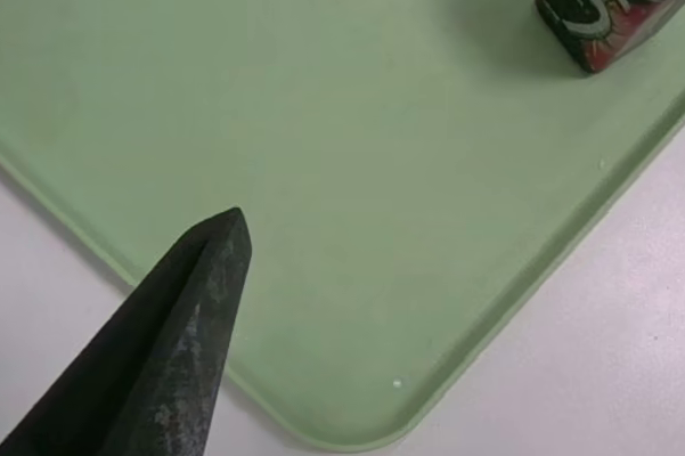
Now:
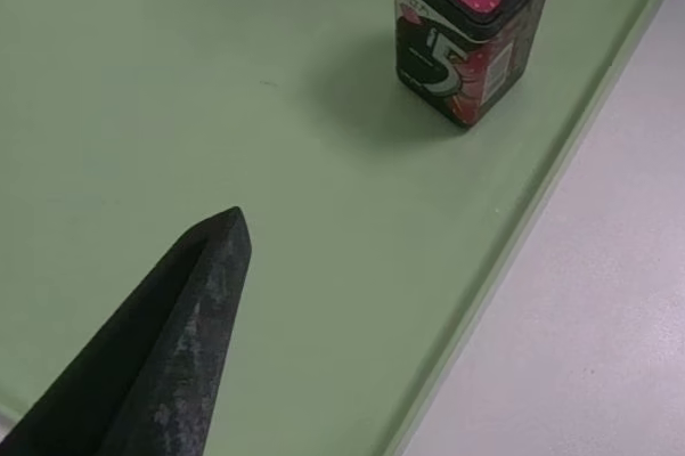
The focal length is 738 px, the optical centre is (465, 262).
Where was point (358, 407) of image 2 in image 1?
[431, 322]
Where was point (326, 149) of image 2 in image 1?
[449, 62]
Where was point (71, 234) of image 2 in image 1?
[183, 88]
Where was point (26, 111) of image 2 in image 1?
out of view
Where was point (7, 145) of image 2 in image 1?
out of view
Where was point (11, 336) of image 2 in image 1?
[110, 178]
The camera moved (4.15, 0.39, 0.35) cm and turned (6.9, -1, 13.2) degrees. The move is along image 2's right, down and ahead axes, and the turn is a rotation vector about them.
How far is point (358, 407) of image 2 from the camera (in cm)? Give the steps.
Match in image 1: (431, 322)
Lens distortion: small
Without the rotation = (431, 322) rotated by (-6.9, 1, -13.2) degrees = (468, 417)
Shift in x = 468 - 358 = 110 px
Pixels from centre = 468 - 465 = 3 px
Depth = (focal length * move right - pixels from centre * move ahead) / shift = (738 * 4.15 - 3 * 0.35) / 110 = (3062.7 - 1.05) / 110 = 3061.65 / 110 = 27.8 cm
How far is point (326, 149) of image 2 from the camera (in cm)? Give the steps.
Match in image 1: (449, 62)
Lens distortion: small
Without the rotation = (449, 62) rotated by (-6.9, 1, -13.2) degrees = (428, 161)
Shift in x = 428 - 326 = 102 px
Pixels from centre = 428 - 465 = -37 px
Depth = (focal length * move right - pixels from centre * move ahead) / shift = (738 * 4.15 - (-37) * 0.35) / 102 = (3062.7 - (-12.95)) / 102 = 3075.65 / 102 = 30.2 cm
